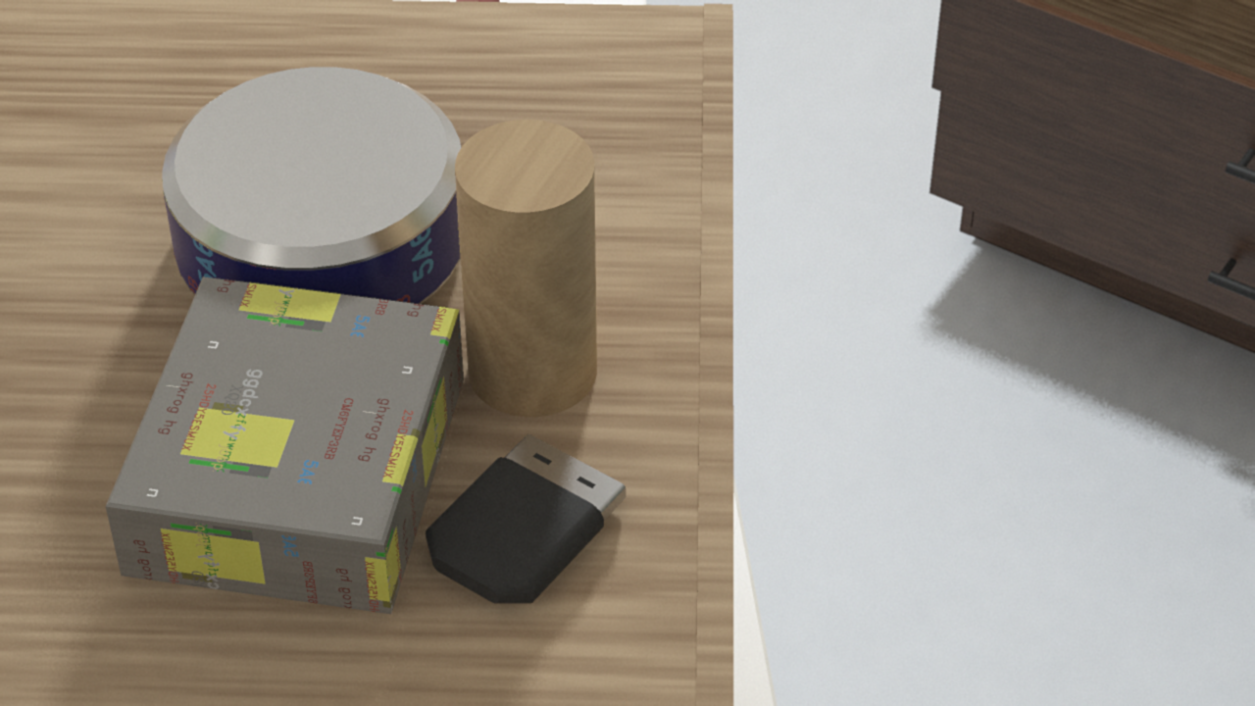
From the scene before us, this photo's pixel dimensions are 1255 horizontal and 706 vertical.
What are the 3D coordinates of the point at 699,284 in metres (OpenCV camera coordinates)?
(0.021, -0.020, 0.733)

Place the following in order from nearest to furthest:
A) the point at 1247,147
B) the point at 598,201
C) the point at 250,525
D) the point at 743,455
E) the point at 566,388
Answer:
the point at 250,525 → the point at 566,388 → the point at 598,201 → the point at 1247,147 → the point at 743,455

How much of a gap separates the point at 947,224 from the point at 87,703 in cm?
221.1

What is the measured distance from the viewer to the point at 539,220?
0.645 m

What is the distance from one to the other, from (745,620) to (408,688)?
1.983 feet

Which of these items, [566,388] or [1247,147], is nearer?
[566,388]

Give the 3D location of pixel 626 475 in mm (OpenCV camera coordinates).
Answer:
(0, 33, 682)

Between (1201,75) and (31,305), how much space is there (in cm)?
168.1

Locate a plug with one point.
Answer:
(522, 523)

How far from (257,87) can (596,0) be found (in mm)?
837

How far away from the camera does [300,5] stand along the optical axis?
82.4cm

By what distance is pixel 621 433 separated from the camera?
0.692 meters

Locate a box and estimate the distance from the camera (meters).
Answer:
[289,445], 0.650 meters

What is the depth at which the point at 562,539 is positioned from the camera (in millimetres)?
654

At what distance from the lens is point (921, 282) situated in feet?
8.896

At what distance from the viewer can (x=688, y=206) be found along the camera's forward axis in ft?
2.481

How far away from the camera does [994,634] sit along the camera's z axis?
238.2 cm

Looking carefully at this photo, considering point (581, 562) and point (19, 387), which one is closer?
point (581, 562)

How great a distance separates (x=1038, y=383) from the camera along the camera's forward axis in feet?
8.556
